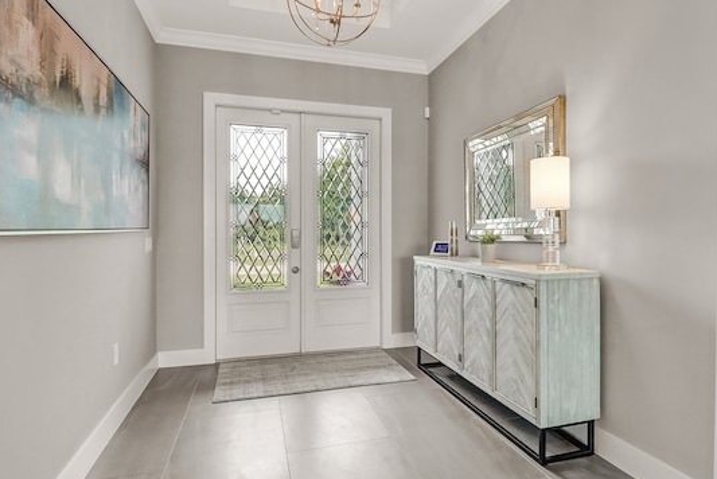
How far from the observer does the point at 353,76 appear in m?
4.18

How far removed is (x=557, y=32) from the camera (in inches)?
99.7

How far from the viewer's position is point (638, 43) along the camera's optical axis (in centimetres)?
199

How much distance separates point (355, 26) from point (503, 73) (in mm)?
1334

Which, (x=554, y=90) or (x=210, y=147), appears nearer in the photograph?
(x=554, y=90)

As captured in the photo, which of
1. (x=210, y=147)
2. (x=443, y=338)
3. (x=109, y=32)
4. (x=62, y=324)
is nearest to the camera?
(x=62, y=324)

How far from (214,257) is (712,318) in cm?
346

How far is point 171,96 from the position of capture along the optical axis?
3783mm

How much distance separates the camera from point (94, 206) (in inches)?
85.9

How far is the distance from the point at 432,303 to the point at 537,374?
1.27m

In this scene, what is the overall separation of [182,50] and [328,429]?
3279 mm

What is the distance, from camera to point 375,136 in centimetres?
429

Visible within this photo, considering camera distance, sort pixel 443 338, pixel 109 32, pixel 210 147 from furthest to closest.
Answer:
pixel 210 147 → pixel 443 338 → pixel 109 32

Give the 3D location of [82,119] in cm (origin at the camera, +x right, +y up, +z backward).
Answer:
(-124, 54, -202)

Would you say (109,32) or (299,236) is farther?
(299,236)

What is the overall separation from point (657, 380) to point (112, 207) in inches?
113

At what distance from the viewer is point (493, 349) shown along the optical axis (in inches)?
98.4

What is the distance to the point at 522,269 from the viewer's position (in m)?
2.29

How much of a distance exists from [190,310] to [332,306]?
1264 mm

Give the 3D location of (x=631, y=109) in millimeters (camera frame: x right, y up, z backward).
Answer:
(1299, 617, -2031)

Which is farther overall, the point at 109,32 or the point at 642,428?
the point at 109,32

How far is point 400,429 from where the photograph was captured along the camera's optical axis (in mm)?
2534

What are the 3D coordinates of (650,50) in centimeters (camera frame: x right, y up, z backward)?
(132, 86, -193)
